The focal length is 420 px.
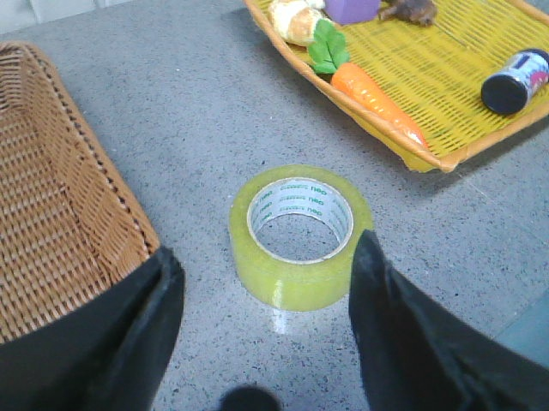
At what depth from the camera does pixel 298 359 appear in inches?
11.92

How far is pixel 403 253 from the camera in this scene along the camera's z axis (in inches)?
14.13

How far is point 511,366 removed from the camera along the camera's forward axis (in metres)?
0.067

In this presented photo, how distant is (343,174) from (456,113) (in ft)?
0.507

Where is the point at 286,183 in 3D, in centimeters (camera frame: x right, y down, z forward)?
(1.0, -0.2, 35.1)

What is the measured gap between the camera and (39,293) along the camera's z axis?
0.316 meters

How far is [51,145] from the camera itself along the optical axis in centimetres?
39.6

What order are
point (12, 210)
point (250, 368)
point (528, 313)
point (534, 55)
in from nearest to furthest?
point (250, 368) → point (528, 313) → point (12, 210) → point (534, 55)

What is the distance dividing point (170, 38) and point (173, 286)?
1.750 ft

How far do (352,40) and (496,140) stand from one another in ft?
0.870

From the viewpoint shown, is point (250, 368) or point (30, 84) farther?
point (30, 84)

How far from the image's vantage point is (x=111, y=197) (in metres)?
0.310

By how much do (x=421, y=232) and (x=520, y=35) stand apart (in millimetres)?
303

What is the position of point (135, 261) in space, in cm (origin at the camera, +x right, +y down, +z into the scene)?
(-9.6, 5.2, 29.0)

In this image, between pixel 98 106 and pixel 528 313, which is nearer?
pixel 528 313

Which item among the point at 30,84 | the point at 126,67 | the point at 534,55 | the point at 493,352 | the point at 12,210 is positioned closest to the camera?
the point at 493,352

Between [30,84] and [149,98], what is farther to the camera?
[149,98]

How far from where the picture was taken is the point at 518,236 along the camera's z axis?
37.0 centimetres

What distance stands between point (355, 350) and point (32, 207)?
0.964 ft

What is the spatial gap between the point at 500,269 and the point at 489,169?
0.371 ft

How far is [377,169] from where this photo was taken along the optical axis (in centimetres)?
41.9

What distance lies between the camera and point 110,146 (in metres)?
0.433

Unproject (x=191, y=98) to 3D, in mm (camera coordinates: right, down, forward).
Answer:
(-97, -102, 488)
